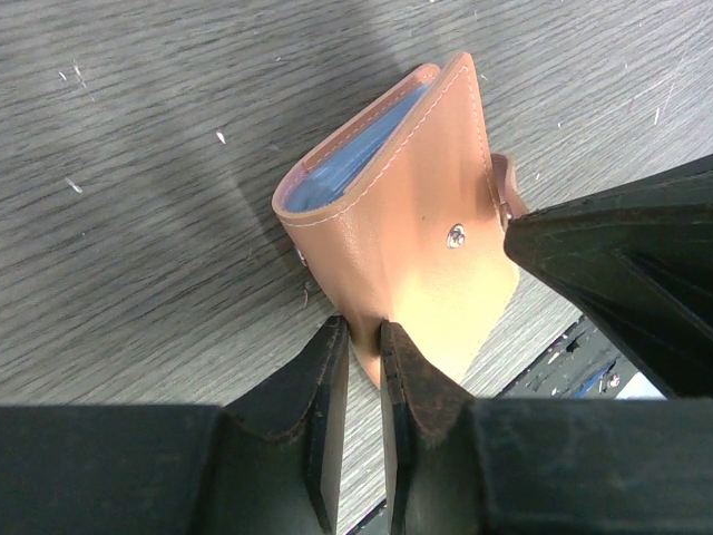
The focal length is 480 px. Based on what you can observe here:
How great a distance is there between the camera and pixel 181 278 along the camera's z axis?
0.126 m

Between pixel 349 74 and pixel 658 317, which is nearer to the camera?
pixel 658 317

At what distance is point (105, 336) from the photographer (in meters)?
0.119

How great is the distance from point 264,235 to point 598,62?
0.175 meters

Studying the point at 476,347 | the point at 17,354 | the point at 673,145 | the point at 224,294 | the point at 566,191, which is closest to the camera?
the point at 17,354

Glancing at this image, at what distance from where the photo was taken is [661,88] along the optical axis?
25.6cm

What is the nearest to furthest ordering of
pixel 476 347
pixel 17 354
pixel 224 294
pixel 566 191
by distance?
pixel 17 354 < pixel 224 294 < pixel 476 347 < pixel 566 191

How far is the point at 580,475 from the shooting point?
31mm

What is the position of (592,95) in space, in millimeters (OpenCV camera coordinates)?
(108, -79, 217)

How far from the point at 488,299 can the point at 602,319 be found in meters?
0.059

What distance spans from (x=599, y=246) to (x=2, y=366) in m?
0.142

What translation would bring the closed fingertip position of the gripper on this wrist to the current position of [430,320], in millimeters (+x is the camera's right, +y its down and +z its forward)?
(24, -1, 10)

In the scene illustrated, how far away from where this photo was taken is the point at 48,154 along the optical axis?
0.329 feet

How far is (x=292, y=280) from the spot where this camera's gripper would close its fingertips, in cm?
2.5

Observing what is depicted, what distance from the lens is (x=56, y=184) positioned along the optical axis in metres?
0.103

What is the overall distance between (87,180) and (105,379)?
0.165 feet

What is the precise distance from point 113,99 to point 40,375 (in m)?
0.065

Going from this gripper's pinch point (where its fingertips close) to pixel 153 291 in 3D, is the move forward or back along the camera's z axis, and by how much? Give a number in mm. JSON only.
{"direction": "back", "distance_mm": 27}

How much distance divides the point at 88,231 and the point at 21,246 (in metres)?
0.013

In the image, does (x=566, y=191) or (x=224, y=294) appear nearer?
(x=224, y=294)

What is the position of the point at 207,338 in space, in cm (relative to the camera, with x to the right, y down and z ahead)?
(-4.2, 2.0, 13.6)

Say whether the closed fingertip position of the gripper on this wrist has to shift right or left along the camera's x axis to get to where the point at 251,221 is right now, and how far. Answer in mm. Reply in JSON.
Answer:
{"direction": "left", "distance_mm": 30}

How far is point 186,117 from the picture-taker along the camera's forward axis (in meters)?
0.114

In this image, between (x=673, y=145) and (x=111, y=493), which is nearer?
(x=111, y=493)

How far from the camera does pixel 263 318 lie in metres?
0.146

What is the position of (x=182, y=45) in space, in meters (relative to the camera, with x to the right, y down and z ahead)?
(-0.039, -0.050, 0.109)

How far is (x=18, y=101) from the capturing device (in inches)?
3.73
